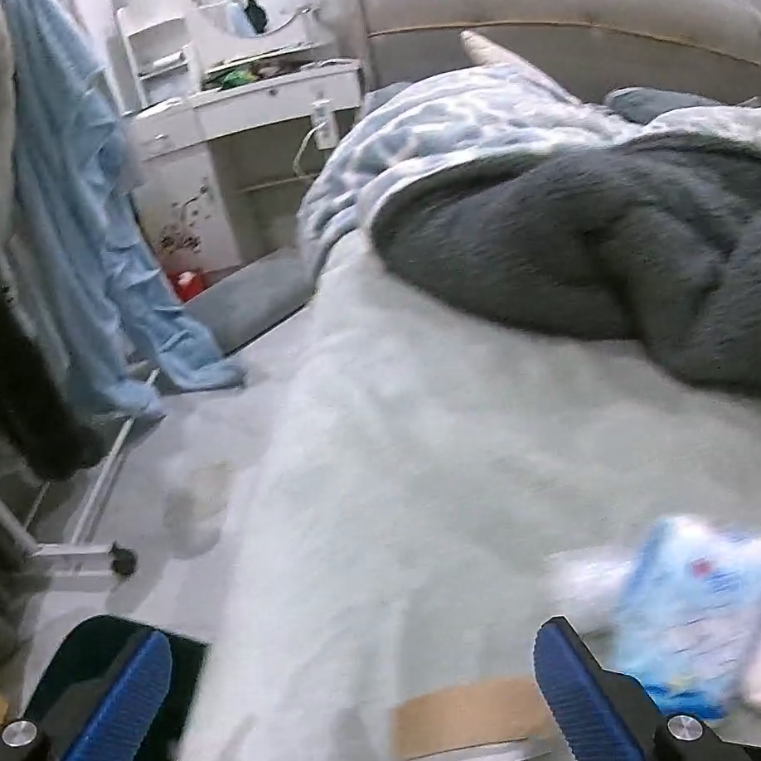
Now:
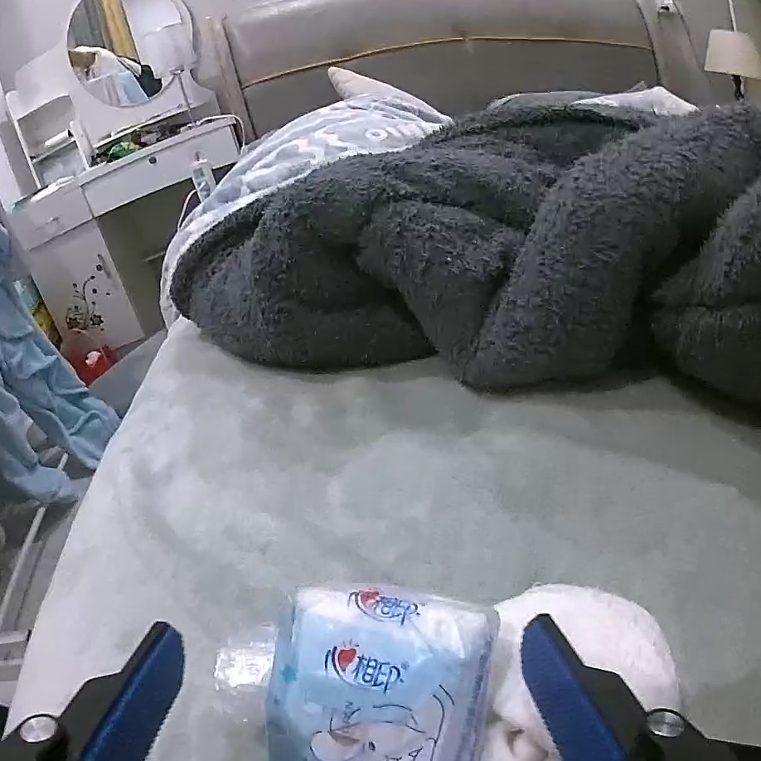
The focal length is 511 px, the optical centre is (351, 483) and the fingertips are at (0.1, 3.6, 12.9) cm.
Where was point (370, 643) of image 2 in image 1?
[717, 559]
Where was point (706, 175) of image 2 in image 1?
out of view
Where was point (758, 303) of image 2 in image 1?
out of view
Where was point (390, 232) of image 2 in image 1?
[639, 232]
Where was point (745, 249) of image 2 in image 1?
out of view
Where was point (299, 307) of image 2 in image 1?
[541, 274]
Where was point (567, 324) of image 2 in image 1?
out of view
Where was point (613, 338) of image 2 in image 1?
out of view
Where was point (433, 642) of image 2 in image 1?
[757, 562]
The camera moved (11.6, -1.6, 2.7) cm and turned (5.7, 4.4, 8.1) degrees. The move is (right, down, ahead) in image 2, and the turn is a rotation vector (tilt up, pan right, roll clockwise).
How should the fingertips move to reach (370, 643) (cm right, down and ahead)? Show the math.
Match in image 1: (717, 559)
Lens distortion: too large to triangulate
Estimated depth ≈ 12.4 cm
Right of the camera = (x - centre x) · depth / focal length = (370 - 351) · 12.4 / 511 = 0.5 cm
Down from the camera = (y - centre y) · depth / focal length = (643 - 483) · 12.4 / 511 = 3.9 cm
Offset = (right, down, depth) - fingertips = (0.5, 3.9, 12.4) - (0.1, 3.6, 12.9) = (0.4, 0.3, -0.5) cm
Between the fingers? yes
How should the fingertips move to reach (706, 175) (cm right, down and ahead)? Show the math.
Match in image 1: out of view, so can't triangulate
Estimated depth ≈ 15.9 cm
Right of the camera ≈ 16.4 cm
Down from the camera ≈ -14.2 cm
Offset = (right, down, depth) - fingertips = (16.4, -14.2, 15.9) - (0.1, 3.6, 12.9) = (16.3, -17.8, 3.0) cm
Between the fingers? no
